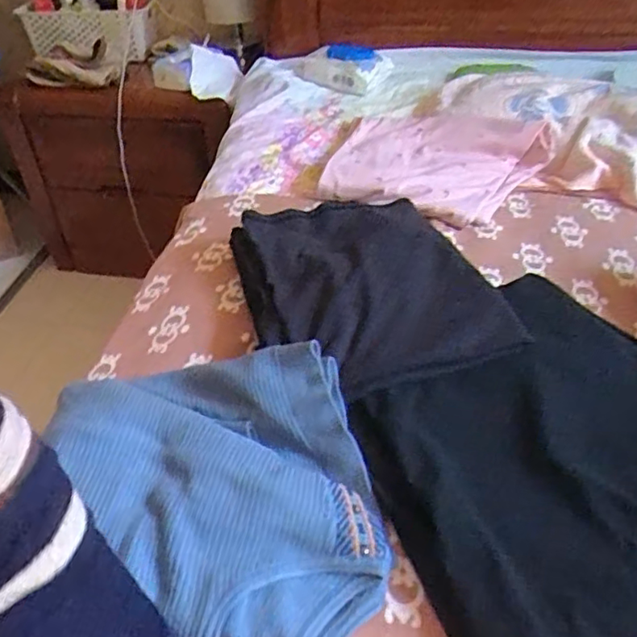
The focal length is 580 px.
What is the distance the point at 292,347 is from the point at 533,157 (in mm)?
596

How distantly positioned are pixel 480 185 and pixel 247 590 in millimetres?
659

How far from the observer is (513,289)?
60.7 cm

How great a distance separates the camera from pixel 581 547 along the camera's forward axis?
1.341 feet

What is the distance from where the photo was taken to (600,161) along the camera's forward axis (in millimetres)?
869

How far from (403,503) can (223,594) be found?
0.483ft

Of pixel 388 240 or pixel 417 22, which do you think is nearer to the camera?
pixel 388 240

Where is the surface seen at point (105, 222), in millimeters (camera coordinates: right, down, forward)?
(-543, -246, 1480)

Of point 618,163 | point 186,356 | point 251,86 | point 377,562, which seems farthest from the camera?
point 251,86

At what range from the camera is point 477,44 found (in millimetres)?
1290

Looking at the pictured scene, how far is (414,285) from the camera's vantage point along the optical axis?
0.602 metres

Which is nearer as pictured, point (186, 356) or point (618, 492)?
point (618, 492)

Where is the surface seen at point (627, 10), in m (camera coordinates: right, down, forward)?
(0.657, -0.655, 1.235)

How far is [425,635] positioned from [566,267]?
1.681 feet

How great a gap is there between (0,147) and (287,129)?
2.971 ft

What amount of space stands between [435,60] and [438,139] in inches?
18.78

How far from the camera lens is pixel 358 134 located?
3.245 ft

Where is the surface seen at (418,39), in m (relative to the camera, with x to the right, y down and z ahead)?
(0.228, -0.634, 1.318)

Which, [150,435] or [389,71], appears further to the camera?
[389,71]

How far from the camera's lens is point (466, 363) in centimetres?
52.6

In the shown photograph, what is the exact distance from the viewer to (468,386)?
1.688 feet

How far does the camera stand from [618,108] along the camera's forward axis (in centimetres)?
94.2

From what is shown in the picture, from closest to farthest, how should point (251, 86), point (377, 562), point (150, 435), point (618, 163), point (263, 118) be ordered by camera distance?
1. point (377, 562)
2. point (150, 435)
3. point (618, 163)
4. point (263, 118)
5. point (251, 86)
